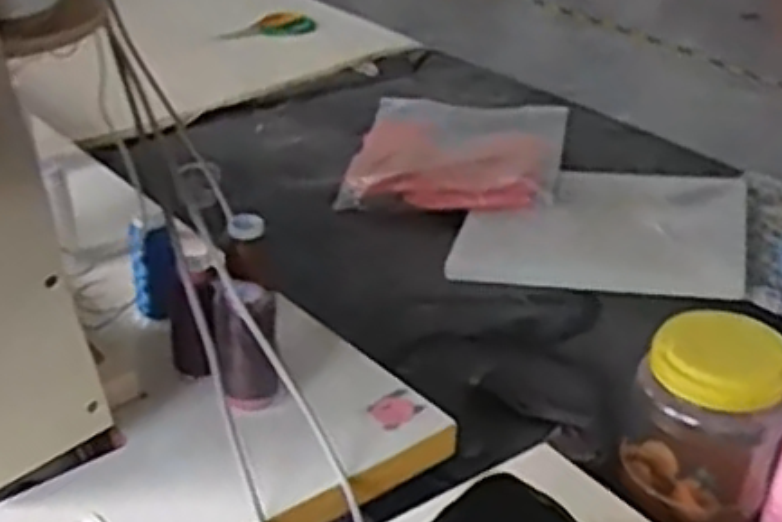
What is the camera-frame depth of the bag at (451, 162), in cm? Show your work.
Edges: (354, 153), (561, 163)
Actual size across the line of sight ≈ 30.0 cm
Apparent size = √((561 - 354)² + (163 - 153)²) = 207 px
Focal length ≈ 1070 px
Depth = focal length · actual size / apparent size = 1070 · 30.0 / 207 = 155.1 cm
